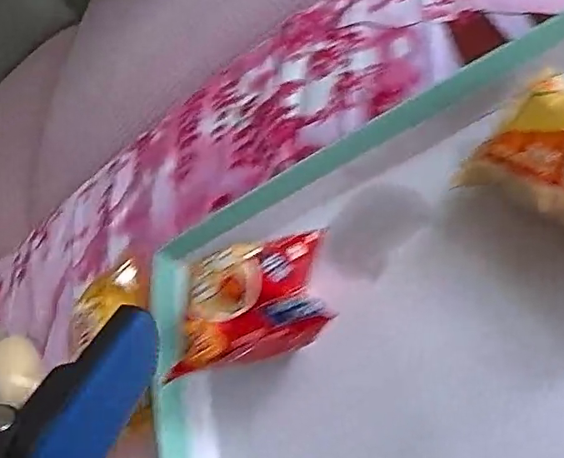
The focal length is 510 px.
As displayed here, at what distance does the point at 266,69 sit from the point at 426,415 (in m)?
0.26

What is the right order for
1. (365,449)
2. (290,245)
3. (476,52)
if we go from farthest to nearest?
(476,52)
(290,245)
(365,449)

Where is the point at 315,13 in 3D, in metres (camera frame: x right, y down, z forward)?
(0.021, -0.156, 0.350)

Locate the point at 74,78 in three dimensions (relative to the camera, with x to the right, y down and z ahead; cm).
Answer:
(-26.7, -17.8, 58.9)

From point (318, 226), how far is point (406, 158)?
55 mm

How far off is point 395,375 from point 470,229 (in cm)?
6.9

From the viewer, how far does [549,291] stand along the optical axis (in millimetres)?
174

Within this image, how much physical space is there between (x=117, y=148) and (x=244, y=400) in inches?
11.59

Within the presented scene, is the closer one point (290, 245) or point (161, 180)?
point (290, 245)

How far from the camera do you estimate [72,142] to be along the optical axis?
0.51 m

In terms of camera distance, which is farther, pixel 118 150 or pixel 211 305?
pixel 118 150

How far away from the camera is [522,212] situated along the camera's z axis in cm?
19.3

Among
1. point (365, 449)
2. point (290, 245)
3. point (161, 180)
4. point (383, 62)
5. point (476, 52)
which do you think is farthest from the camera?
point (161, 180)

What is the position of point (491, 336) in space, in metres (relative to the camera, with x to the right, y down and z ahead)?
(0.078, 0.043, 0.181)

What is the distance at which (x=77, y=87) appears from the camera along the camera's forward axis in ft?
1.85

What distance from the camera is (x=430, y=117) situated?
225 mm

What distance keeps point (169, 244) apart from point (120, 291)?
0.144ft

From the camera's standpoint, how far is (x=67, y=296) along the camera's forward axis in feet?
1.24

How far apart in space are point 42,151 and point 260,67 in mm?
352

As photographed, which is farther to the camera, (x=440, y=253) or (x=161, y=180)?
(x=161, y=180)

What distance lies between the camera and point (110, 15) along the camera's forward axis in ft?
2.02

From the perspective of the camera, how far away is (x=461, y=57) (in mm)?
250

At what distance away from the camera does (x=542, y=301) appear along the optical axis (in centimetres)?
17.4
